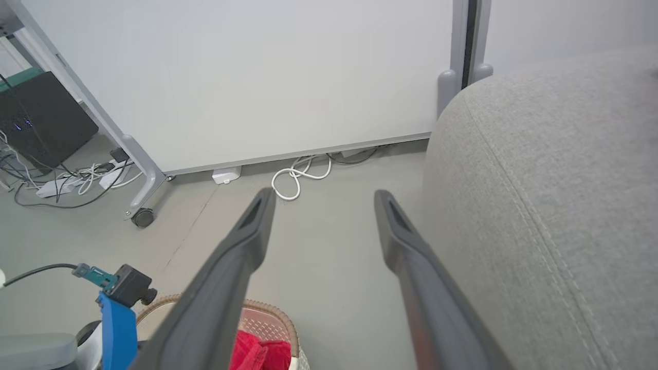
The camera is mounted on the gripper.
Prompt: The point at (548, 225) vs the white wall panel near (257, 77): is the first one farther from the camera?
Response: no

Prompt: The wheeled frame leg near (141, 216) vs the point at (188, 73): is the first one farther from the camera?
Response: yes

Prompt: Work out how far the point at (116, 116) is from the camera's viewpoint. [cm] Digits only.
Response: 74.4

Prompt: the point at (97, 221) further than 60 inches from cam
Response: no

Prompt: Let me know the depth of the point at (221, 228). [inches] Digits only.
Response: 28.4

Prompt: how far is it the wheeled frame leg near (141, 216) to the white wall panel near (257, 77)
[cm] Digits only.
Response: 58.1

